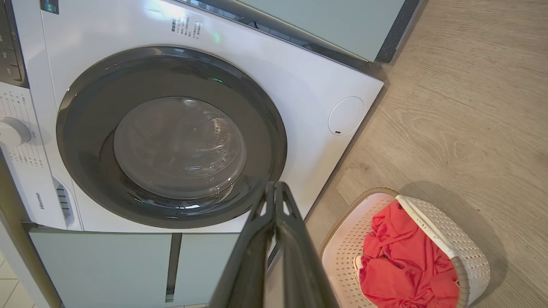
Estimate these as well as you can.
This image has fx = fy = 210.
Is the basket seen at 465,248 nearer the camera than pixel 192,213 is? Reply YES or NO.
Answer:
YES
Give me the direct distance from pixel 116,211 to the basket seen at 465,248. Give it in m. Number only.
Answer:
0.721
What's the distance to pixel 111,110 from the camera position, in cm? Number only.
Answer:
41.9
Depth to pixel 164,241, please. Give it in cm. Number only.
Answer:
68.2
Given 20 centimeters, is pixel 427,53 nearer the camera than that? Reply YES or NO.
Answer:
NO
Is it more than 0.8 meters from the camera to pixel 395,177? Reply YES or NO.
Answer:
NO
